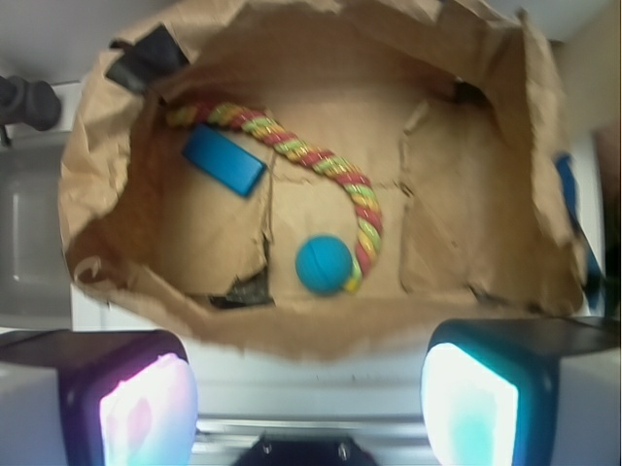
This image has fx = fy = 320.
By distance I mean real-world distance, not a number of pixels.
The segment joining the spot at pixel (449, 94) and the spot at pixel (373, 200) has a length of 10.6 centimeters.
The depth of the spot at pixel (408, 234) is 23.5 centimeters.
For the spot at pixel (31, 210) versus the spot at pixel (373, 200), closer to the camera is the spot at pixel (373, 200).
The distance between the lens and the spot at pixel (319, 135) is 25.0 centimeters.
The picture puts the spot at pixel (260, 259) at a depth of 24.2 centimeters.
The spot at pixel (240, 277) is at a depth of 24.8 centimeters.
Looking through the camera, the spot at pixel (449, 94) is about 24.2 centimeters away.
